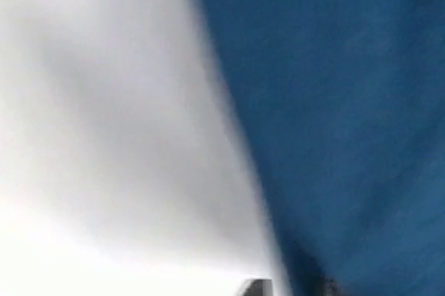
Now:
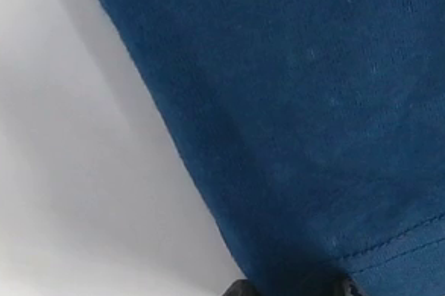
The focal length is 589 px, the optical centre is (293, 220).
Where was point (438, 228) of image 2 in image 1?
out of view
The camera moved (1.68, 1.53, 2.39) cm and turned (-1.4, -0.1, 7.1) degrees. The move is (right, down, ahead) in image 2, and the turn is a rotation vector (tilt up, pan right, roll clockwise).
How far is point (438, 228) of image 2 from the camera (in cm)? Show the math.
Same point in image 1: out of view, so can't triangulate
Depth by eye ≈ 13.8 cm
